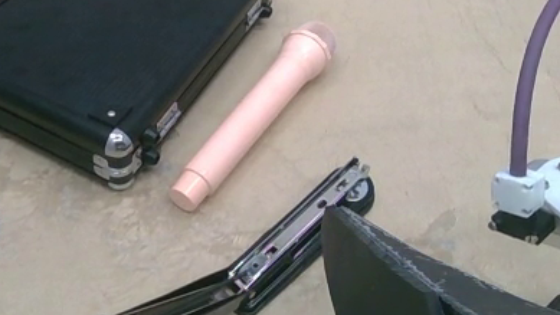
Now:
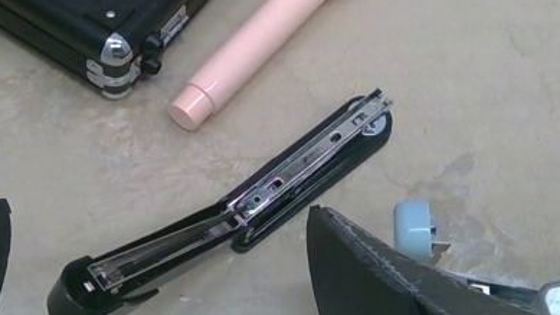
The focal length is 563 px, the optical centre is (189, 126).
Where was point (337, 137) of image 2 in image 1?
[323, 203]
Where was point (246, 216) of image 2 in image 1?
[247, 281]
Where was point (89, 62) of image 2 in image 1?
[95, 157]
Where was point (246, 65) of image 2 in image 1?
[236, 148]
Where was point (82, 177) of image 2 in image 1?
[95, 262]
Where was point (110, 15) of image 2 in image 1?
[111, 114]
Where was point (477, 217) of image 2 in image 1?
[466, 268]
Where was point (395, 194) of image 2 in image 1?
hidden
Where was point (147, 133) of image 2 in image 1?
[152, 217]
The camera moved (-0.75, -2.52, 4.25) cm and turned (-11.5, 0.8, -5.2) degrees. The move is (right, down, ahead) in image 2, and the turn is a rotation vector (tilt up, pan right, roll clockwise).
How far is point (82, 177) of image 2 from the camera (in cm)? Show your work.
Same point in image 1: (95, 262)
Lens distortion: small
Without the rotation = (95, 262) rotated by (11.5, -0.8, 5.2) degrees = (83, 138)
Parallax in y = 138 - 177 = -39 px
Pixels from centre = 138 - 126 = 12 px
Depth = (focal length · move down - pixels from centre · move ahead) / parallax = (563 · (-2.52) - 12 · 4.25) / (-39) = (-1418.76 - 51) / (-39) = -1469.76 / (-39) = 37.7 cm
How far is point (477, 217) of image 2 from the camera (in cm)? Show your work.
Same point in image 1: (466, 268)
Lens distortion: small
Without the rotation = (466, 268) rotated by (11.5, -0.8, 5.2) degrees = (439, 175)
Parallax in y = 175 - 217 = -42 px
Pixels from centre = 175 - 126 = 49 px
Depth = (focal length · move down - pixels from centre · move ahead) / parallax = (563 · (-2.52) - 49 · 4.25) / (-42) = (-1418.76 - 208.25) / (-42) = -1627.01 / (-42) = 38.7 cm
